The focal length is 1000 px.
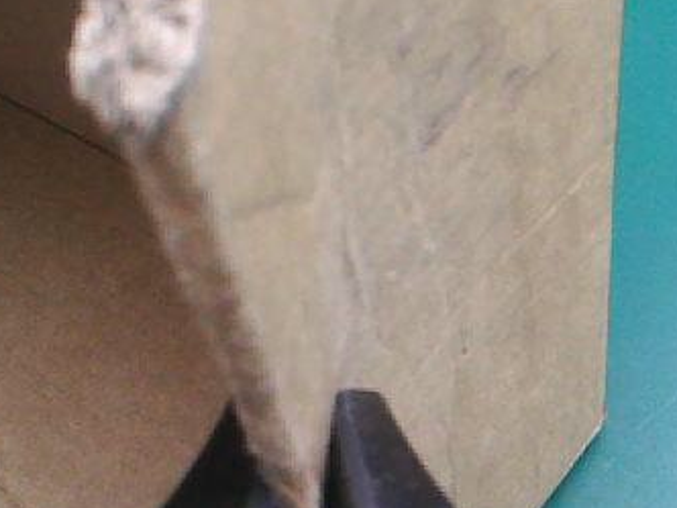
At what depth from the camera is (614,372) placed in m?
0.25

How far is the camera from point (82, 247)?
28.5 centimetres

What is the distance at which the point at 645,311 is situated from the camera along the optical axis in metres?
0.26

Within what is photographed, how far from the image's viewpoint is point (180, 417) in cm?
25.5

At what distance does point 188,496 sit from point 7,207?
0.733ft

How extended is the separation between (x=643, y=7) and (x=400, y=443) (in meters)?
0.24

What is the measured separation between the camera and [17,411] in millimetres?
264

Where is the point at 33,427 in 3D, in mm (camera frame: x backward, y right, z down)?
(-261, -79, 45)

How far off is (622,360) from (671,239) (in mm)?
37

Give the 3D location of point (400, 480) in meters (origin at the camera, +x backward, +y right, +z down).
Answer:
(-0.096, 0.006, 0.021)

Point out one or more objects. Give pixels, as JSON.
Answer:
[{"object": "board", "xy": [441, 60]}]

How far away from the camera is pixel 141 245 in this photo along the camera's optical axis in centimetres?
28.1

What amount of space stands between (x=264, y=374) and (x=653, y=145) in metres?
0.22

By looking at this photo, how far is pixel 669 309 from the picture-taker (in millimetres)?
256

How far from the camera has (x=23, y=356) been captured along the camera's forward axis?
27.1 cm
